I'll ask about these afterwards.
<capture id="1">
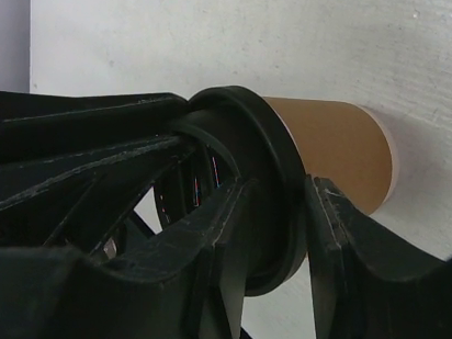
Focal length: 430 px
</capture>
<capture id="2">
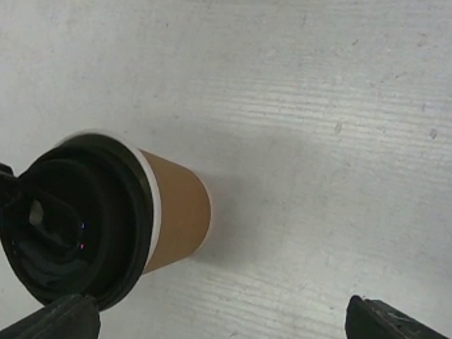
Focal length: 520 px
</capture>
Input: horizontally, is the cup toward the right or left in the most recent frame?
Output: left
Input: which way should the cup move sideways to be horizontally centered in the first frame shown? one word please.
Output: left
